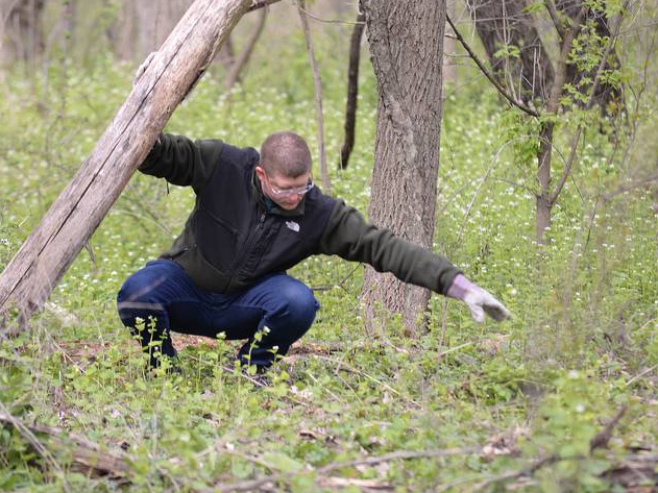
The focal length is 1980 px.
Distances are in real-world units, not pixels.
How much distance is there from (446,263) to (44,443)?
254cm

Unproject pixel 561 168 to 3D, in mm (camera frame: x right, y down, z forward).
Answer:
(1678, -564, 14319)

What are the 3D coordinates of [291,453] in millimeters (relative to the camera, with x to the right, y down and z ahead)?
(-154, 854, 8146)

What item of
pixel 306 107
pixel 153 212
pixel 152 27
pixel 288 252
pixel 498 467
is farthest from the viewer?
pixel 152 27

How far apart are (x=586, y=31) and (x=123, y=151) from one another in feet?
13.3

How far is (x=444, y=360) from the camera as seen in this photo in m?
10.5

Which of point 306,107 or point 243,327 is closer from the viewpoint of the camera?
point 243,327

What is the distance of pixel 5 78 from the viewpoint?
31.5m

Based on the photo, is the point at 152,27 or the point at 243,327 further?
the point at 152,27

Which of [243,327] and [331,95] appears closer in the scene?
[243,327]

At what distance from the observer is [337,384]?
33.3 ft

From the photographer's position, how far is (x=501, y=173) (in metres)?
17.4

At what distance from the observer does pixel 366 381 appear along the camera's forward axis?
9845 millimetres

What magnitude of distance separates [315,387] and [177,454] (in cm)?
147

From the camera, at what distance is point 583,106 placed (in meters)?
17.3

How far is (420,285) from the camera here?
1005 cm

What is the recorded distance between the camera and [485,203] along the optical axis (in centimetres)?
1587

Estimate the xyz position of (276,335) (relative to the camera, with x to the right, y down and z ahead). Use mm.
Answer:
(-282, 479, 10700)

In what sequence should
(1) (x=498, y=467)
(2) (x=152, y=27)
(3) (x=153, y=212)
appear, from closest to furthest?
(1) (x=498, y=467) → (3) (x=153, y=212) → (2) (x=152, y=27)

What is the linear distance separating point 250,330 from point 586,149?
24.4 feet

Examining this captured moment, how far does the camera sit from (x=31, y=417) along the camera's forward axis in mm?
8656

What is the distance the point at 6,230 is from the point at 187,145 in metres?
1.77

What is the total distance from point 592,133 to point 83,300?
312 inches
